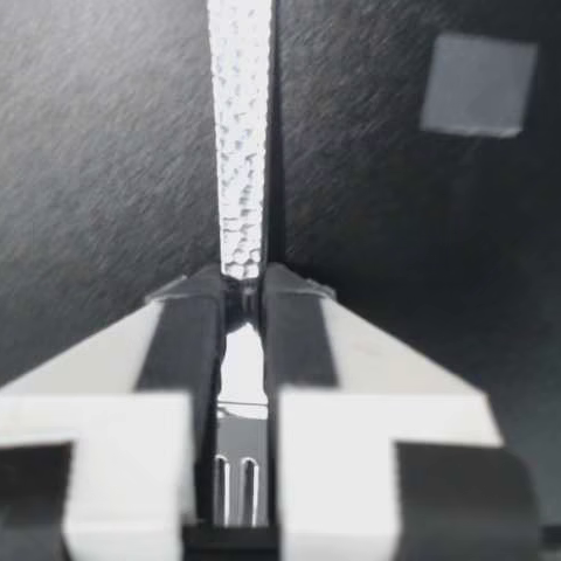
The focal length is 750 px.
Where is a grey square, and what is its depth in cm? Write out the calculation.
Position in the image: (478, 85)
Opposite edges: (428, 79), (528, 94)
Size in the image = sqrt((528 - 428)^2 + (94 - 79)^2) = 101 px
True size: about 1.7 cm
Distance from the camera = focal length * true size / size in the image = 750 * 1.7 / 101 = 12.6 cm
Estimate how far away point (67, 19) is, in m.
0.13
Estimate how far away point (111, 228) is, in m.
0.14
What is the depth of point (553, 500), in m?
0.15
